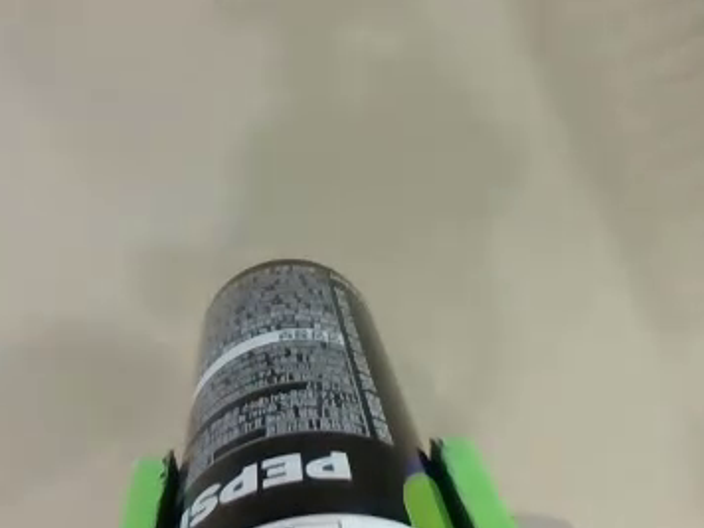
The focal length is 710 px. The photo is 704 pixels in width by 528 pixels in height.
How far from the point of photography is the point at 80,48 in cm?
27.7

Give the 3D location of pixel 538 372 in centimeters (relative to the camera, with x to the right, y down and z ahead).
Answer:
(8.9, 5.1, 33.0)

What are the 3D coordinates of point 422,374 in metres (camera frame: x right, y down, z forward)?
(0.032, 0.050, 0.323)

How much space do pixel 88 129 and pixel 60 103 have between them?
0.055 ft

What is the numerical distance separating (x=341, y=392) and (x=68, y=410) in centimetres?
21.4

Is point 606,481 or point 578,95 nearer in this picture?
point 578,95

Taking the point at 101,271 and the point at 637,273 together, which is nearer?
the point at 101,271

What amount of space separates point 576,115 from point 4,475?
31.8cm

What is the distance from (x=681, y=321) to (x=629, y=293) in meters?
0.036

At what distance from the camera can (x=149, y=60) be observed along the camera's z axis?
282mm

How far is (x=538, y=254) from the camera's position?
318 mm

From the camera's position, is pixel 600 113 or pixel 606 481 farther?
pixel 606 481

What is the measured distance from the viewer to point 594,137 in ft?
1.024

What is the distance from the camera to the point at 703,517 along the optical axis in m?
0.362

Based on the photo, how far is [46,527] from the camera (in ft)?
1.033

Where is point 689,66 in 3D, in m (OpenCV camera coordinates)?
(0.164, -0.095, 0.312)

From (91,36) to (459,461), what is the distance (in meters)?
0.237

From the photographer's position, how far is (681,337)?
1.104ft

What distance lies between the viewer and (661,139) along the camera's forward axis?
31.6 centimetres

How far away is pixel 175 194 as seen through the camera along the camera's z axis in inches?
11.56

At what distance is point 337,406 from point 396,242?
7.11 inches
